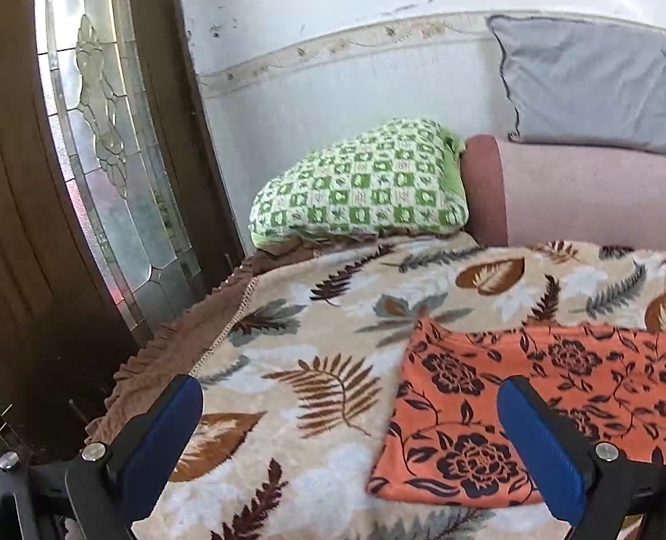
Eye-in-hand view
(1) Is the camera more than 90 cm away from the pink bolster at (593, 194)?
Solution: No.
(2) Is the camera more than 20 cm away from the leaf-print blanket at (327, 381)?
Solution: Yes.
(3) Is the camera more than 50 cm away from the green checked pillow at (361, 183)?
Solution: Yes.
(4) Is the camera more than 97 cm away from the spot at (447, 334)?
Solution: No.
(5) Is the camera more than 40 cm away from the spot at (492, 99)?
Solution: Yes.
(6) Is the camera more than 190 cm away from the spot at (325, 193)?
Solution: No.
